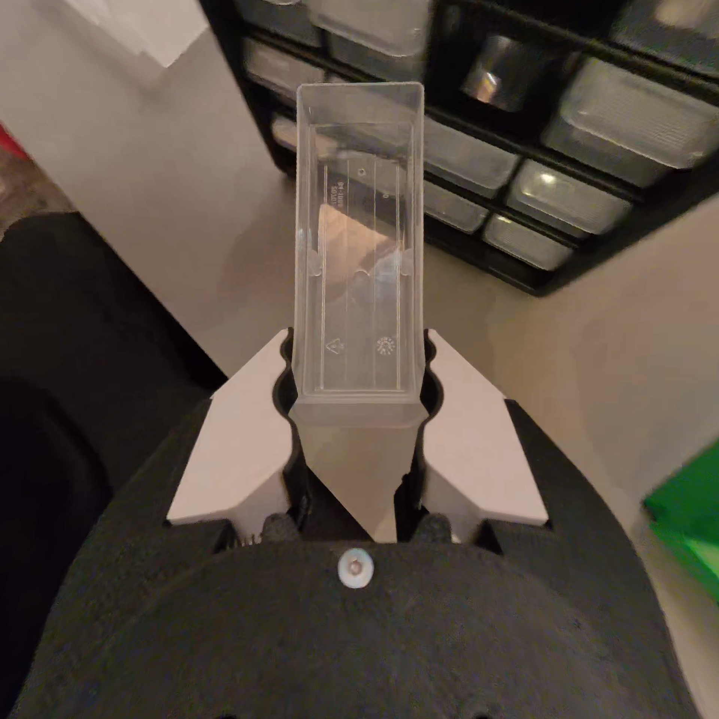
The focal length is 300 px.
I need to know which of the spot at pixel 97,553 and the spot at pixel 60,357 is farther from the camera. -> spot at pixel 60,357
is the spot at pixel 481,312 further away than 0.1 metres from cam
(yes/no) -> Yes
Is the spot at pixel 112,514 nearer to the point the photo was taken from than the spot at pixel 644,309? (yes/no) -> Yes
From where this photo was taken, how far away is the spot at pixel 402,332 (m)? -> 0.160
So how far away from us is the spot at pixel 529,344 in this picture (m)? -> 0.248
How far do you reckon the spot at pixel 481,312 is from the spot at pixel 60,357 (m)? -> 0.383
